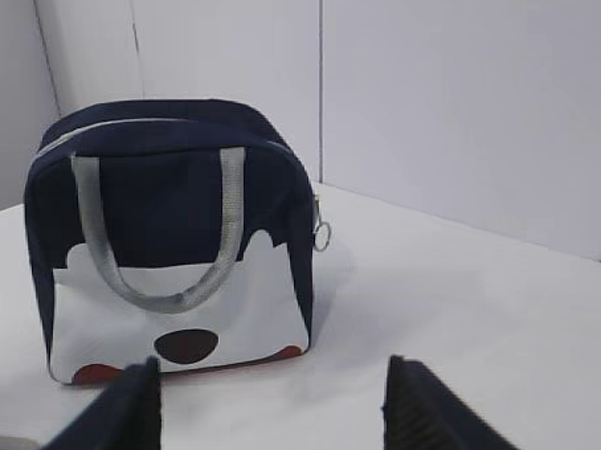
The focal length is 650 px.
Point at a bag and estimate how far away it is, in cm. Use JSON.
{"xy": [171, 209], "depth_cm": 49.8}
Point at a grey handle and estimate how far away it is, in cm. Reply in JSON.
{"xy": [85, 167], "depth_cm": 48.0}
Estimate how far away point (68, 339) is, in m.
0.551
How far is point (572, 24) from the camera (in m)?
0.667
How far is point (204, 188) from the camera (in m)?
0.498
